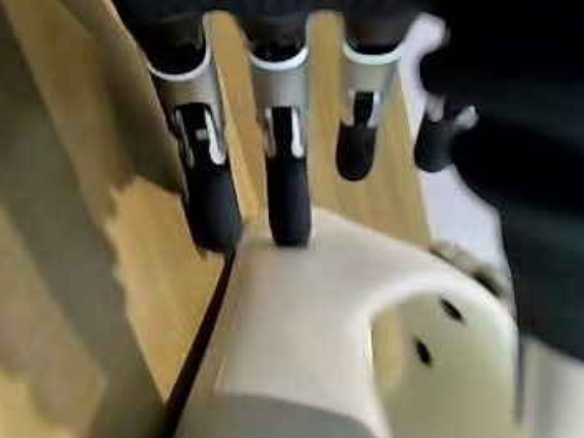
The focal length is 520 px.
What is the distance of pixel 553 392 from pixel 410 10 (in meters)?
0.06

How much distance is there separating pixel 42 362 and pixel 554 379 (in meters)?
0.08

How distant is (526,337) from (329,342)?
0.08m

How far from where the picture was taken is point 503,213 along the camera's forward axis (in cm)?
6.2

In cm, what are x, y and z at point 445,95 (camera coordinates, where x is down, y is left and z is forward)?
(-1.6, -2.0, 6.5)

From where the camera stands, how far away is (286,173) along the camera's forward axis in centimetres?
15.8

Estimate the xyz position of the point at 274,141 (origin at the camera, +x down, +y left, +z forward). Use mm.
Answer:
(-21, 4, 151)

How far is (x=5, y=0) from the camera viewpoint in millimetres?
93

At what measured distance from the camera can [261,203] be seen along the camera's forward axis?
24.4cm

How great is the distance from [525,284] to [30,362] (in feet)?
0.25

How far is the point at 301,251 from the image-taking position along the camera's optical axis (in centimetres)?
18.5

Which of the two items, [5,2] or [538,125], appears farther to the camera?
[5,2]

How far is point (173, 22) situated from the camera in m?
0.09

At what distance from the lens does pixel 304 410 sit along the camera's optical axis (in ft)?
0.41

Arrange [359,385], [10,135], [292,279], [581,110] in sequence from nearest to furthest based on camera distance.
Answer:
1. [581,110]
2. [10,135]
3. [359,385]
4. [292,279]

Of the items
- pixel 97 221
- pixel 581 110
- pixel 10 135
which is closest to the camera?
pixel 581 110

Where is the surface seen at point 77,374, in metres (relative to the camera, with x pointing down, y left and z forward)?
(0.028, 0.038, 0.097)

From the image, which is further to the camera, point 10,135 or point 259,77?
point 259,77

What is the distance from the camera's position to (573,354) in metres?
0.06

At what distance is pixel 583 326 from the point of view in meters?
0.06

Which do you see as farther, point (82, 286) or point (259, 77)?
point (259, 77)

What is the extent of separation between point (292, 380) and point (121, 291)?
0.05 m

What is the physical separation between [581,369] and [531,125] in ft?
0.11
